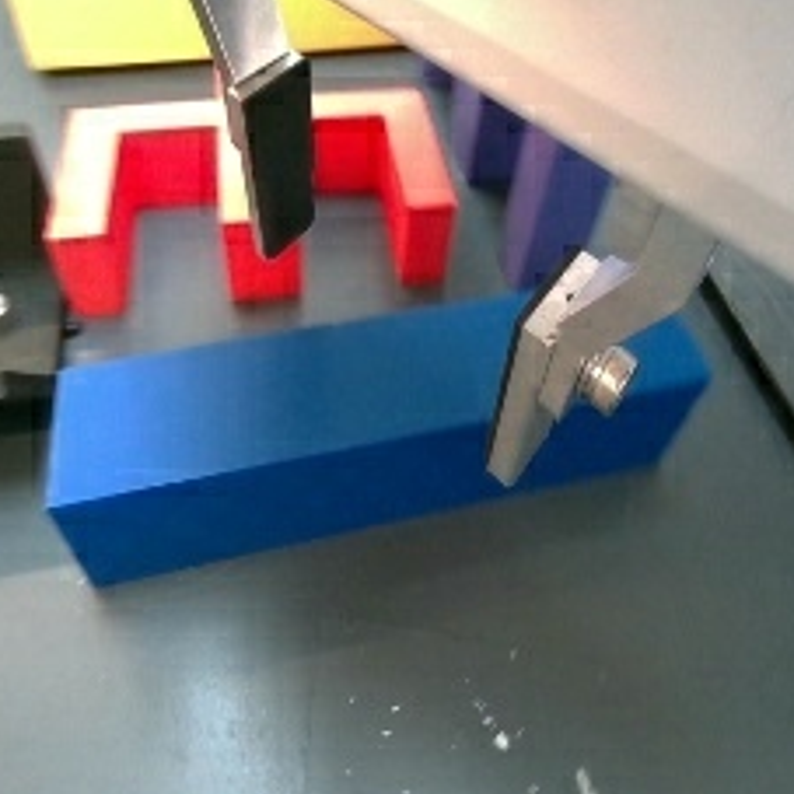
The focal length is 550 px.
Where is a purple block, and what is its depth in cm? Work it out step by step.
Pixel: (554, 201)
Opposite edges: (509, 202), (593, 226)
Apparent span = √((593 − 509)² + (226 − 202)²) = 87 px
Physical span ≈ 3.4 cm
Depth = focal length × physical span / apparent span = 550 × 3.4 / 87 = 21.5 cm
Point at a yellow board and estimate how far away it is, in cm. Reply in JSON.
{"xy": [57, 33], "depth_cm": 28.9}
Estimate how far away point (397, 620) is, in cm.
16.9
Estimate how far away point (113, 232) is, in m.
0.212
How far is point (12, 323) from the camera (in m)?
0.209
